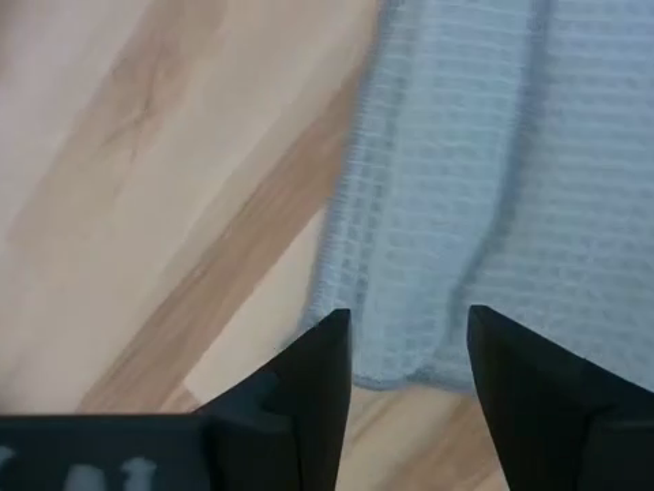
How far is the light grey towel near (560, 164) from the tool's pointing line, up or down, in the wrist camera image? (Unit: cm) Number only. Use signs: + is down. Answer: -2.8
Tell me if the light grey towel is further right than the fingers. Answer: Yes.
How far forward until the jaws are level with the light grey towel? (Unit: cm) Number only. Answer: 8.0
